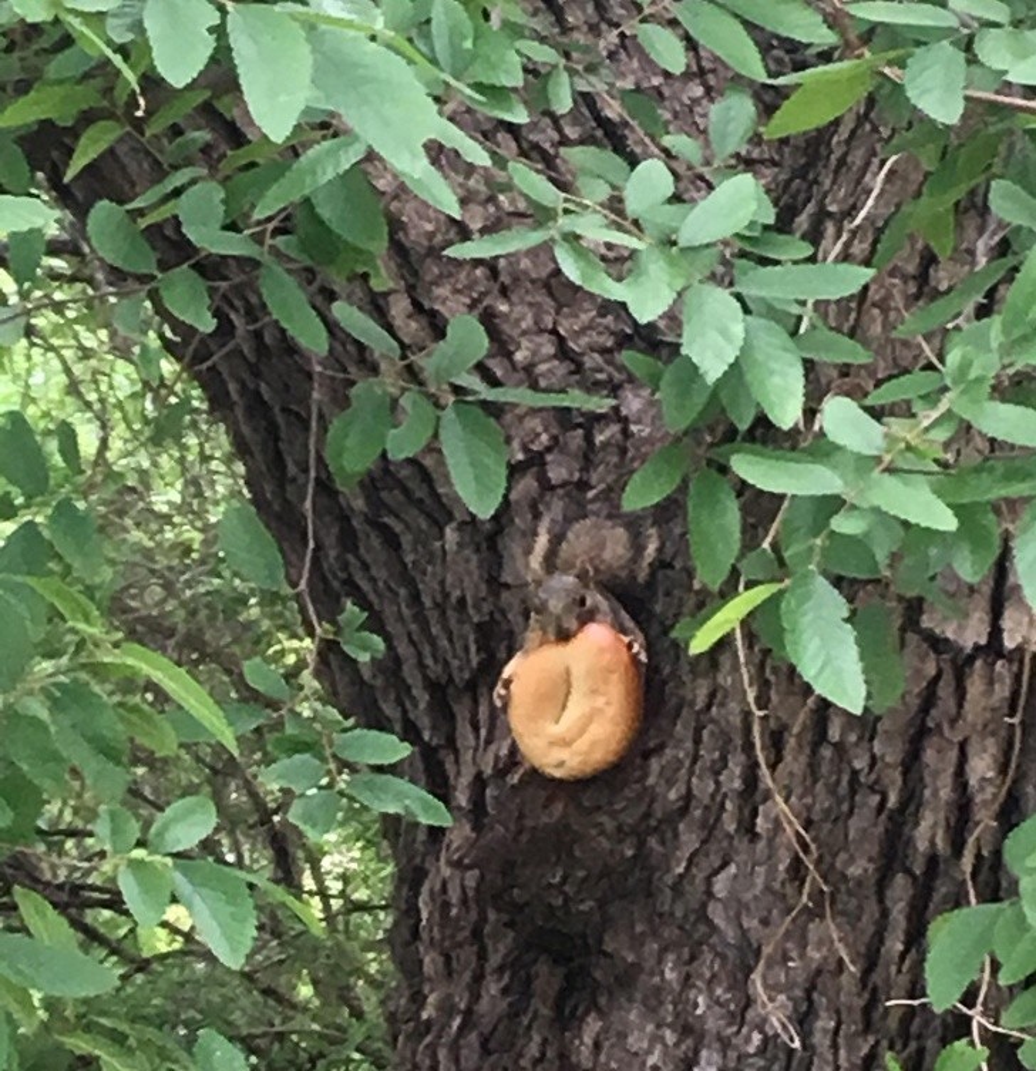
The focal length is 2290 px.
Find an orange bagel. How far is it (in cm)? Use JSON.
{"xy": [575, 704], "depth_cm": 150.7}
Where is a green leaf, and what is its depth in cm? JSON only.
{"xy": [823, 641], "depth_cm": 115.7}
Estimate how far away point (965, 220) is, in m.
1.436
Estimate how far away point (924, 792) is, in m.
1.466
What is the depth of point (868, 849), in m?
1.485
